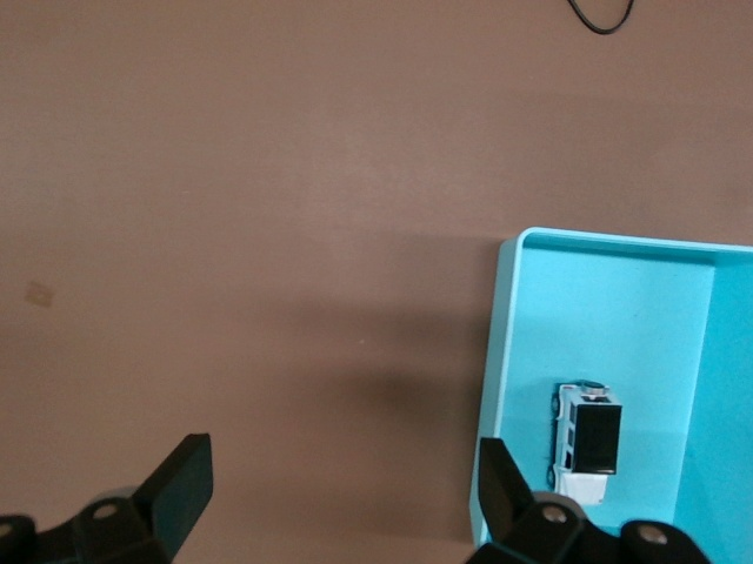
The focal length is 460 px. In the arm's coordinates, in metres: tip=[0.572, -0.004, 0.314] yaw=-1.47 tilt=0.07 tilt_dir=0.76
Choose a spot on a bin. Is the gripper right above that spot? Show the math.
Bin: pixel (499, 353)
Going straight down, the gripper lands at: (378, 320)
Gap right in the picture ≈ 0.112 m
Gap up in the picture ≈ -0.020 m
Picture right, in the arm's axes = (cos(yaw), sin(yaw)) = (cos(-1.47), sin(-1.47)) = (0.101, -0.995)
Picture up, in the arm's axes = (-sin(yaw), cos(yaw)) = (0.995, 0.101)
Move = gap right × picture right + gap up × picture up = 0.112 × (0.101, -0.995) + (-0.020) × (0.995, 0.101) = (-0.009, -0.113) m
New position = tip + move = (0.572, -0.004) + (-0.009, -0.113) = (0.563, -0.117) m
Length of the move = √((-0.009)² + (-0.113)²) = 0.113 m
Lined up (within 0.02 m)? 0.113 ≥ 0.02, so no
